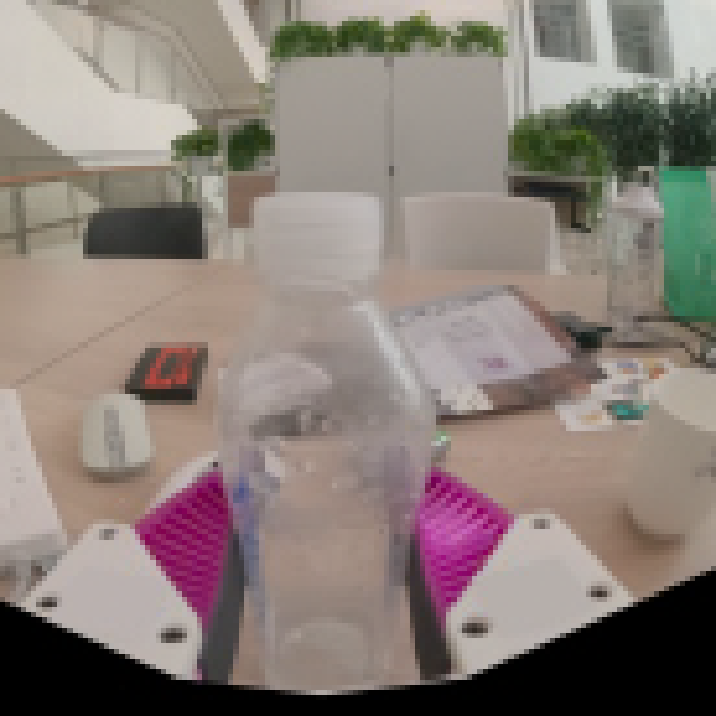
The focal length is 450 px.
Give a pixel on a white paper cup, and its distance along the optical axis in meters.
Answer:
(677, 474), 0.212 meters

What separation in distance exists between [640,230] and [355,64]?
2.636 metres

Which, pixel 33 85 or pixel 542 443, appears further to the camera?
pixel 33 85

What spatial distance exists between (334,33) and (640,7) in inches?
213.28

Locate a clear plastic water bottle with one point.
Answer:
(324, 448)

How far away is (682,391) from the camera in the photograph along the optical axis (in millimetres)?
242

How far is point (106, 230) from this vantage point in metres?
1.405

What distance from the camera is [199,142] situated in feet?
9.339

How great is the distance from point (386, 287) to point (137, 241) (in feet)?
3.351

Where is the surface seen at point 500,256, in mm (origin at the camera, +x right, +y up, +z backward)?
(347, 233, -1036)

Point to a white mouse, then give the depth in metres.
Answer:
[116,438], 0.309 metres

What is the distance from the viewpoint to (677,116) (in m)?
2.682

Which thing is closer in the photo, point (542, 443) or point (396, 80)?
point (542, 443)

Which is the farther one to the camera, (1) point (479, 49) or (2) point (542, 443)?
(1) point (479, 49)

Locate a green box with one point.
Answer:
[713, 241]

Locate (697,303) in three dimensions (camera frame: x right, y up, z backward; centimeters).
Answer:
(58.9, 6.2, -60.9)

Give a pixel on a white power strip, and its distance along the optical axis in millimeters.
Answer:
(2,485), 227 millimeters

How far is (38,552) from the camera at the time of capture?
0.199 meters

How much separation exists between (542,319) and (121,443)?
18.79 inches

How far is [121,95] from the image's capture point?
3582 mm

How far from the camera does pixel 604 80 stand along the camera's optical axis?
485.1cm

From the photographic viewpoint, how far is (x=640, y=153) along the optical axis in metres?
3.333
